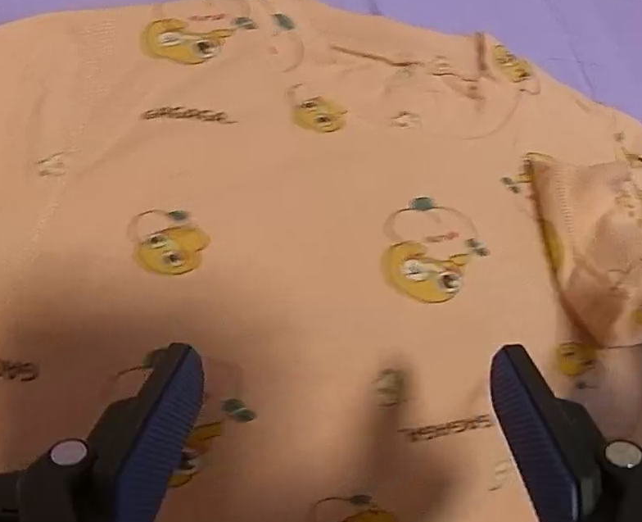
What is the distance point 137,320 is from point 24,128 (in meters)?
0.08

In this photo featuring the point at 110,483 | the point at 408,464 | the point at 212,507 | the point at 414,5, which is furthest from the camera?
the point at 414,5

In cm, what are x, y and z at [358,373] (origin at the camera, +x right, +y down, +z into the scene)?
(1.2, 3.7, 16.1)

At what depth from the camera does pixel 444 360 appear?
0.17 m

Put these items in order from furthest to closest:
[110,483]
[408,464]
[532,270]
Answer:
[532,270] → [408,464] → [110,483]

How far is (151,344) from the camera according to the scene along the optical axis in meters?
0.14

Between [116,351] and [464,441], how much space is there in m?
0.12

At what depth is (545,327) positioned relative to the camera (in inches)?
7.61

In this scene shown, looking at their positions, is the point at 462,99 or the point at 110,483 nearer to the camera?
the point at 110,483

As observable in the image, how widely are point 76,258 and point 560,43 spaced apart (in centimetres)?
30.9

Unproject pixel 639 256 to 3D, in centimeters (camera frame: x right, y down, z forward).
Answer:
(15.3, 0.0, 20.8)

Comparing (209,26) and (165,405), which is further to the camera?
(209,26)

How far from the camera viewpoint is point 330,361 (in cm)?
15.9

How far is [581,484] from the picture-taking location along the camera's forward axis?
0.221ft

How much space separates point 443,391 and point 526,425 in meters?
0.08

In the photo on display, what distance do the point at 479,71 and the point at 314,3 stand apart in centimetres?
9.2

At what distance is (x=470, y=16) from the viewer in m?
0.26

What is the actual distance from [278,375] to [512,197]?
13.3 cm

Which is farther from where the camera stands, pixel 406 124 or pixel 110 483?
pixel 406 124

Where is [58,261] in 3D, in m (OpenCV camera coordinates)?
(-0.083, 0.001, 0.143)

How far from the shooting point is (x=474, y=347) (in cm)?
17.8

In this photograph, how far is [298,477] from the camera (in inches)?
5.58

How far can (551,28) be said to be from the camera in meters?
0.29
